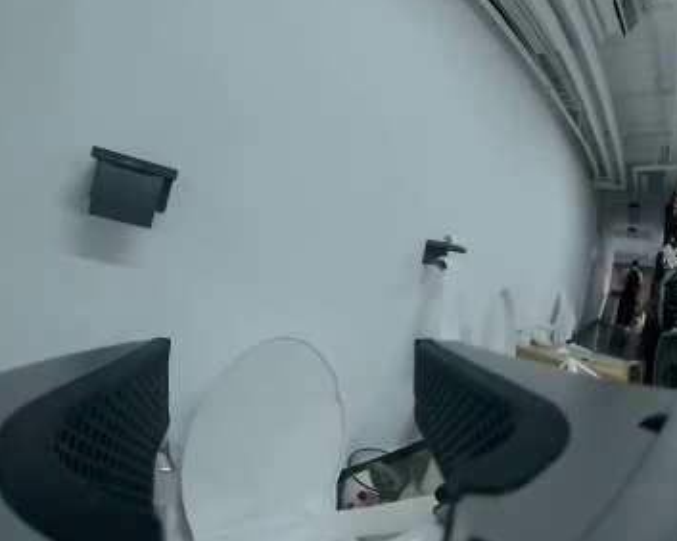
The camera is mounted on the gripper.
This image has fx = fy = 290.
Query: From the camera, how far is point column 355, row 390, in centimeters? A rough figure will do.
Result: 110
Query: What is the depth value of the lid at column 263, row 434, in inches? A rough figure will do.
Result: 21
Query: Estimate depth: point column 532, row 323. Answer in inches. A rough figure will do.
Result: 91
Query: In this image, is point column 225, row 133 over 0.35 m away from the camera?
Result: Yes
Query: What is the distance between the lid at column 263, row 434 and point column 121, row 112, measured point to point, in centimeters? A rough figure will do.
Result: 74
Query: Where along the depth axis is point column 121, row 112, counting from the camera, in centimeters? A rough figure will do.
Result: 46
